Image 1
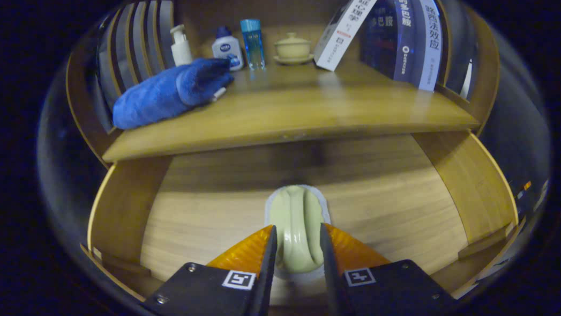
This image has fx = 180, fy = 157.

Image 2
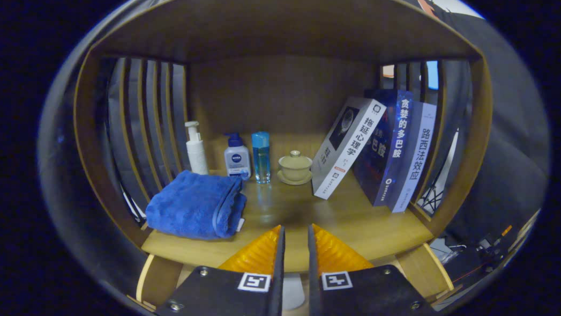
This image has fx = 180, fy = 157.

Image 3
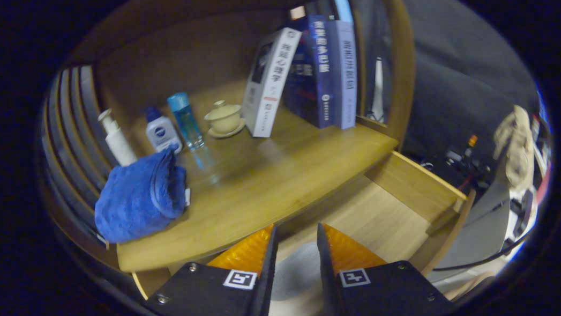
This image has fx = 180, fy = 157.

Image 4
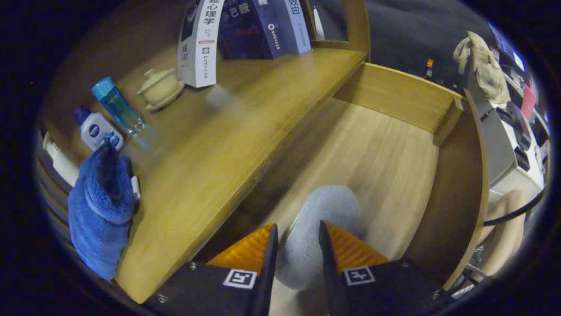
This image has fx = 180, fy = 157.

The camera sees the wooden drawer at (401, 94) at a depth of 21.1 centimeters.
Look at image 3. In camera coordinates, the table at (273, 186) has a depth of 22.7 centimeters.
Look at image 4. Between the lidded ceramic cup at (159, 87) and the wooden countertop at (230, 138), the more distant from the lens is the lidded ceramic cup.
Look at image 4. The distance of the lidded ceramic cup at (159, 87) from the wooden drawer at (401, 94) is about 38.7 centimeters.
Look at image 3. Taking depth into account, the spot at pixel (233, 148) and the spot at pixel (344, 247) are 27.9 centimeters apart.
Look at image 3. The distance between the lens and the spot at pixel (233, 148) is 32.4 centimeters.
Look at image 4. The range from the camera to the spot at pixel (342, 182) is 21.3 centimeters.
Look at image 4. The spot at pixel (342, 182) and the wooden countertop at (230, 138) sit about 15.1 centimeters from each other.
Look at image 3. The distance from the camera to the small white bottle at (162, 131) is 30.5 centimeters.
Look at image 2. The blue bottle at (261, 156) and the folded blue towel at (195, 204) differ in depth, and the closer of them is the folded blue towel.
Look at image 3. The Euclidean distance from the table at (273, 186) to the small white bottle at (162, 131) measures 27.5 centimeters.
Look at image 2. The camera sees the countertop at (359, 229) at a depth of 26.1 centimeters.
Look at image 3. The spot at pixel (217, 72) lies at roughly 36.1 centimeters from the camera.
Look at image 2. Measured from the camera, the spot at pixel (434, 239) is 19.1 centimeters away.
